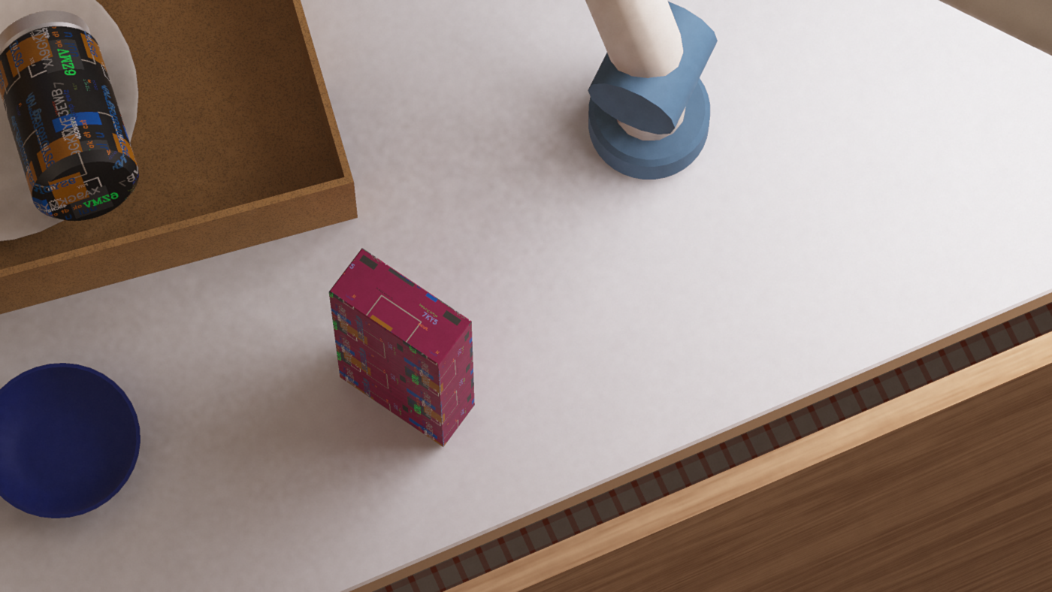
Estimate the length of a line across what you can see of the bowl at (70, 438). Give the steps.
Real span ~ 11.2 cm
Opposite edges: (70, 363), (70, 517)
Span in the image = 517 - 363 = 154 px
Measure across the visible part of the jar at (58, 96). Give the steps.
Real span ~ 15.6 cm
Opposite edges: (33, 13), (95, 217)
Span in the image = sqrt((95 - 33)**2 + (217 - 13)**2) = 213 px
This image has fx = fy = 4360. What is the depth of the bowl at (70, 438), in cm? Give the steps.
Depth = focal length * real span / span in the image = 4360 * 11.2 / 154 = 317.1 cm
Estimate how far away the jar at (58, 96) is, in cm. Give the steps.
Depth = focal length * real span / span in the image = 4360 * 15.6 / 213 = 319.3 cm
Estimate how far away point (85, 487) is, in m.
3.100
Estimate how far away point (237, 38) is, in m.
3.214
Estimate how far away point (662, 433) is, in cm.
311.9
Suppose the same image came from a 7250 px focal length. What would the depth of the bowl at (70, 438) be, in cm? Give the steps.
Depth = focal length * real span / span in the image = 7250 * 11.2 / 154 = 527.3 cm
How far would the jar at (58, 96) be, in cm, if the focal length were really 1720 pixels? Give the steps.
Depth = focal length * real span / span in the image = 1720 * 15.6 / 213 = 126.0 cm
